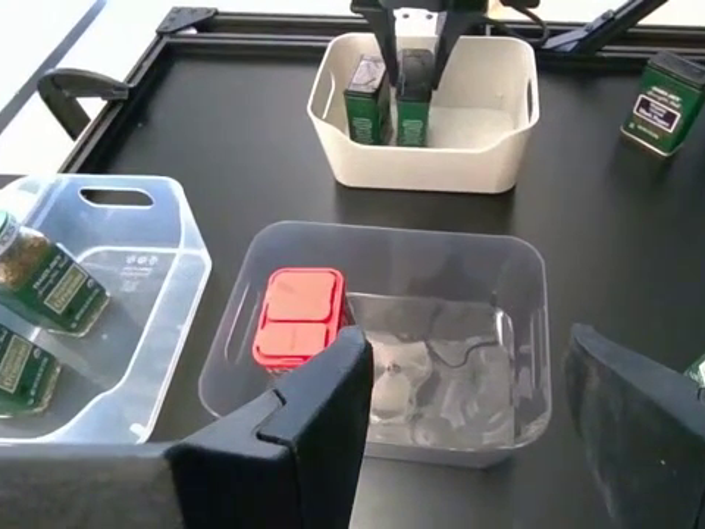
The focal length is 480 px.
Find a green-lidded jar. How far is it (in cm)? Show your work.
Location: (9, 262)
Edges: (1, 303), (44, 236)
Apparent size = √((44 − 1)² + (303 − 236)²) = 80 px
Actual size ≈ 5.5 cm
Distance = focal length × actual size ÷ apparent size = 480 × 5.5 ÷ 80 = 33.0 cm
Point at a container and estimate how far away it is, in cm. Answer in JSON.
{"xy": [445, 288], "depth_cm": 36.5}
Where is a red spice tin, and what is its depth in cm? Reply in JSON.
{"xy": [306, 316], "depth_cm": 28.3}
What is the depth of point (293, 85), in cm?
57.0
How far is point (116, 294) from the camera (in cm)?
40.0
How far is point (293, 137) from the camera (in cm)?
51.3
